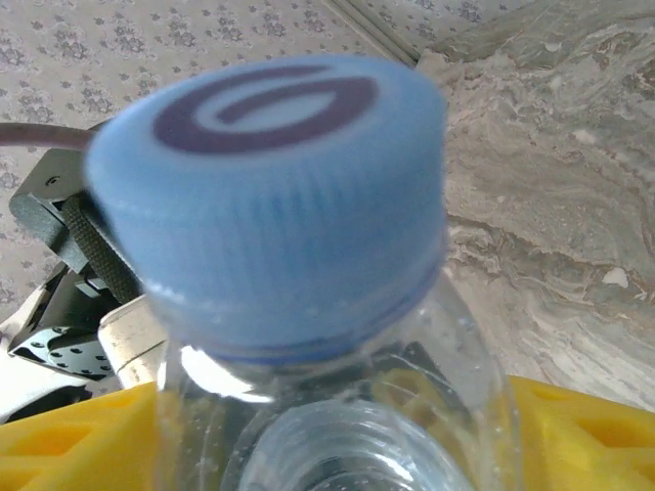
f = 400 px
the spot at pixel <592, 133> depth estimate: 17.6 in
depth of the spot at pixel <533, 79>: 21.8 in
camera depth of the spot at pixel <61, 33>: 24.0 in
